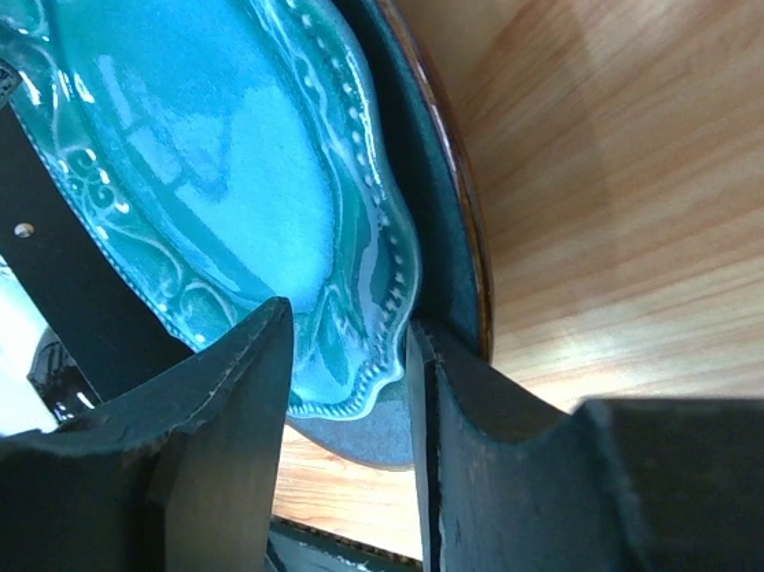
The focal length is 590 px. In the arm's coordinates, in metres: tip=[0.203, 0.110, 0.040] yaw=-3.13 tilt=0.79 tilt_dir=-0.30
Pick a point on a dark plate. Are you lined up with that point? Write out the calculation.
Dark plate: pixel (443, 296)
Where the gripper would land, going straight down: (352, 307)
Offset right in the image ≈ 0.025 m
Offset up in the image ≈ 0.019 m
Image right, in the arm's axes = (cos(yaw), sin(yaw)) = (cos(-3.13), sin(-3.13)) = (-1.000, -0.012)
Image up, in the arm's axes = (-sin(yaw), cos(yaw)) = (0.012, -1.000)
Move = offset right × image right + offset up × image up = 0.025 × (-1.000, -0.012) + 0.019 × (0.012, -1.000) = (-0.025, -0.019) m
Target = tip + move = (0.203, 0.110) + (-0.025, -0.019) = (0.178, 0.091) m
Length of the move = √((-0.025)² + (-0.019)²) = 0.031 m
Lined up (within 0.02 m)? 0.031 ≥ 0.02, so no
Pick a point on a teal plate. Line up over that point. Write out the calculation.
Teal plate: pixel (196, 109)
Where the gripper would land, going straight down: (352, 307)
Offset right in the image ≈ -0.071 m
Offset up in the image ≈ 0.031 m
Image right, in the arm's axes = (cos(yaw), sin(yaw)) = (cos(-3.13), sin(-3.13)) = (-1.000, -0.012)
Image up, in the arm's axes = (-sin(yaw), cos(yaw)) = (0.012, -1.000)
Move = offset right × image right + offset up × image up = -0.071 × (-1.000, -0.012) + 0.031 × (0.012, -1.000) = (0.071, -0.030) m
Target = tip + move = (0.203, 0.110) + (0.071, -0.030) = (0.274, 0.080) m
Length of the move = √(0.071² + (-0.030)²) = 0.077 m
Lined up before the move (within 0.02 m)? 0.077 ≥ 0.02, so no
